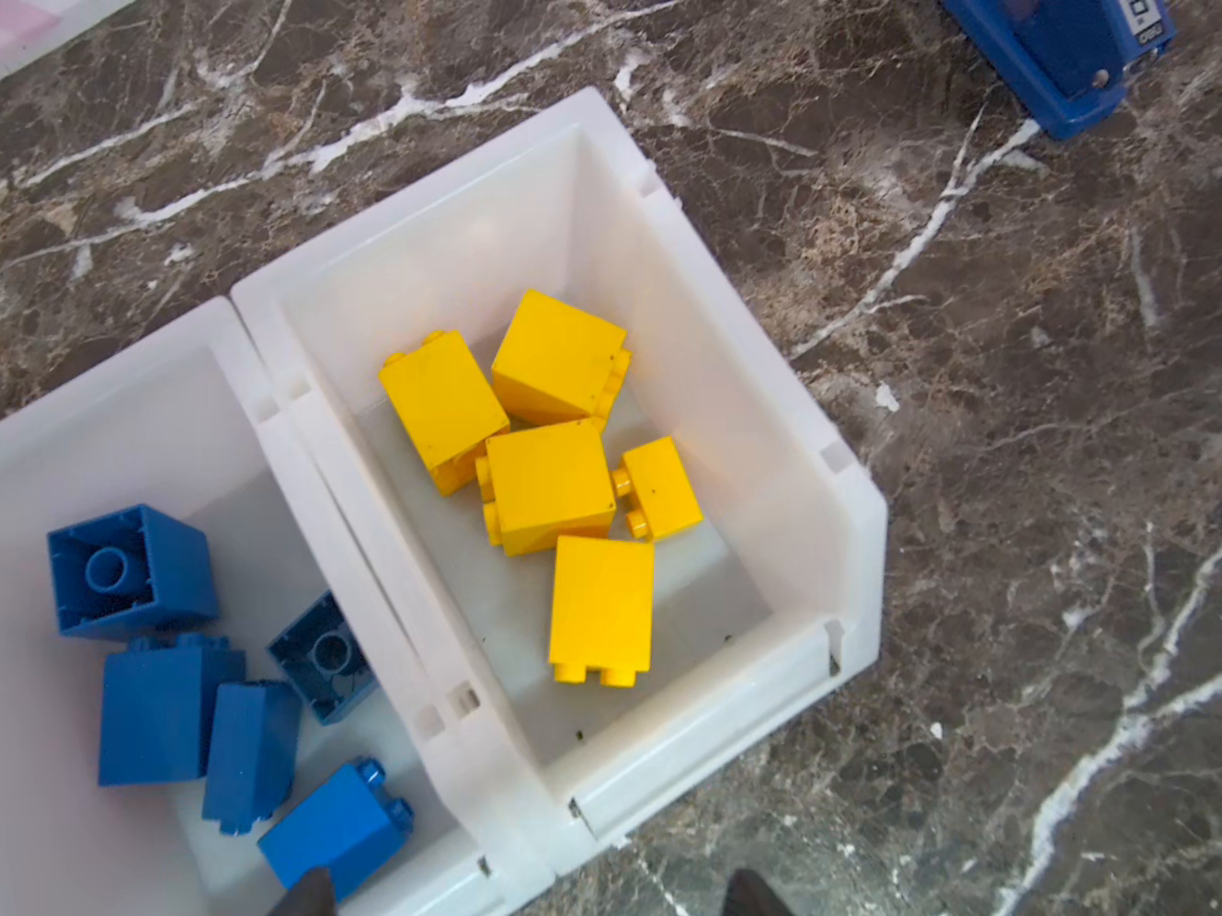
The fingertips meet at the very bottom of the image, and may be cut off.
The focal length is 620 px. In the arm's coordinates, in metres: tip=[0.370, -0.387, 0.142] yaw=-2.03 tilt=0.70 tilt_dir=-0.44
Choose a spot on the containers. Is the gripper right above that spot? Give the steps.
Containers: pixel (855, 516)
Where the gripper would land: (526, 825)
Gap right in the image ≈ 0.084 m
Gap up in the image ≈ 0.071 m
Image right, in the arm's axes = (cos(yaw), sin(yaw)) = (cos(-2.03), sin(-2.03)) = (-0.443, -0.896)
Image up, in the arm's axes = (-sin(yaw), cos(yaw)) = (0.896, -0.443)
Move = gap right · image right + gap up · image up = 0.084 · (-0.443, -0.896) + 0.071 · (0.896, -0.443) = (0.026, -0.107) m
Goal = tip + move = (0.370, -0.387) + (0.026, -0.107) = (0.396, -0.494) m
Distance to move = √(0.026² + (-0.107)²) = 0.110 m
Lined up (within 0.02 m)? 0.110 ≥ 0.02, so no
